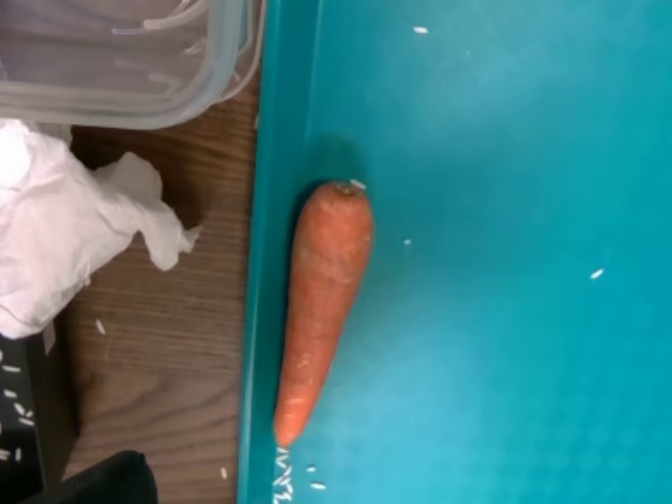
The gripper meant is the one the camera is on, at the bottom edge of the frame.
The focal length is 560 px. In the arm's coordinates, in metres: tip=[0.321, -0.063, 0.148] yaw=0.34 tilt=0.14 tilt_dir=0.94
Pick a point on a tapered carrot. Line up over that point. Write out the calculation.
Tapered carrot: pixel (336, 230)
Where the gripper would land: (378, 230)
Offset right in the picture: about -0.016 m
Offset up in the picture: about 0.009 m
Picture right, in the arm's axes = (cos(yaw), sin(yaw)) = (cos(0.34), sin(0.34)) = (0.943, 0.333)
Picture up, in the arm's axes = (-sin(yaw), cos(yaw)) = (-0.333, 0.943)
Move = offset right * picture right + offset up * picture up = -0.016 * (0.943, 0.333) + 0.009 * (-0.333, 0.943) = (-0.018, 0.003) m
New position = tip + move = (0.321, -0.063) + (-0.018, 0.003) = (0.303, -0.060) m
Length of the move = sqrt((-0.018)^2 + 0.003^2) = 0.018 m
Lined up to begin with (within 0.02 m)? 0.018 < 0.02, so yes
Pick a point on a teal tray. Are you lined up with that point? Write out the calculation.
Teal tray: pixel (619, 137)
Where the gripper would land: (378, 230)
Offset right in the picture: about 0.100 m
Offset up in the picture: about 0.039 m
Picture right, in the arm's axes = (cos(yaw), sin(yaw)) = (cos(0.34), sin(0.34)) = (0.943, 0.333)
Picture up, in the arm's axes = (-sin(yaw), cos(yaw)) = (-0.333, 0.943)
Move = offset right * picture right + offset up * picture up = 0.100 * (0.943, 0.333) + 0.039 * (-0.333, 0.943) = (0.081, 0.070) m
New position = tip + move = (0.321, -0.063) + (0.081, 0.070) = (0.402, 0.007) m
Length of the move = sqrt(0.081^2 + 0.070^2) = 0.107 m
Lined up (within 0.02 m)? 0.107 >= 0.02, so no
